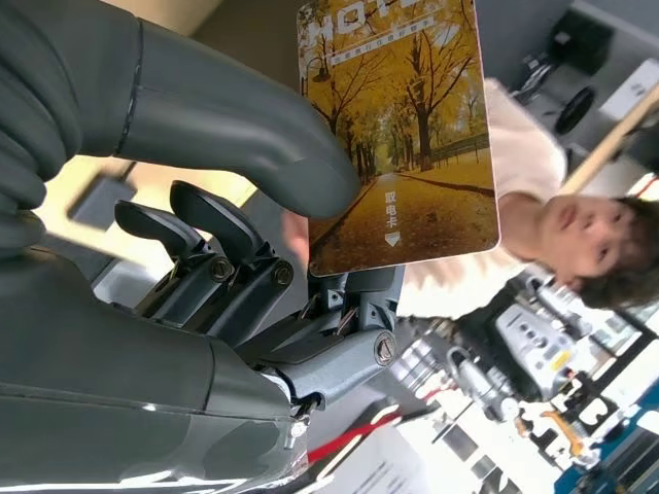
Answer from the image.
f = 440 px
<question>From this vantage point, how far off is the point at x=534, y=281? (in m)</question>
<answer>2.166 m</answer>
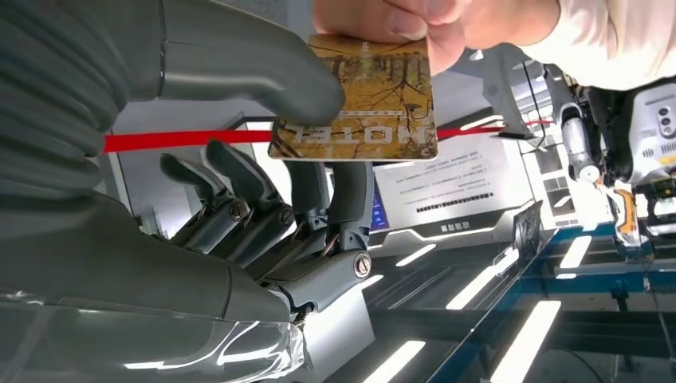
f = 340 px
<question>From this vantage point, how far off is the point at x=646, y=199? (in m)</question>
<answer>1.578 m</answer>
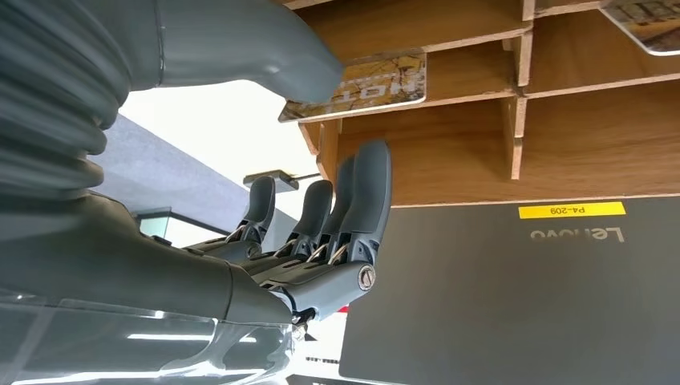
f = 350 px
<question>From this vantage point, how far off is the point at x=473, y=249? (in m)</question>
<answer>0.295 m</answer>
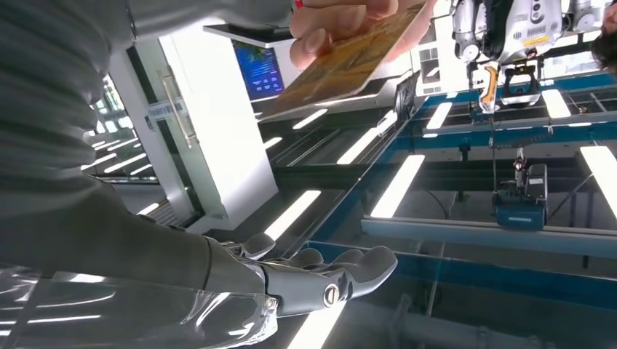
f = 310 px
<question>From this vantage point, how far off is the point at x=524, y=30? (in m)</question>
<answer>1.577 m</answer>
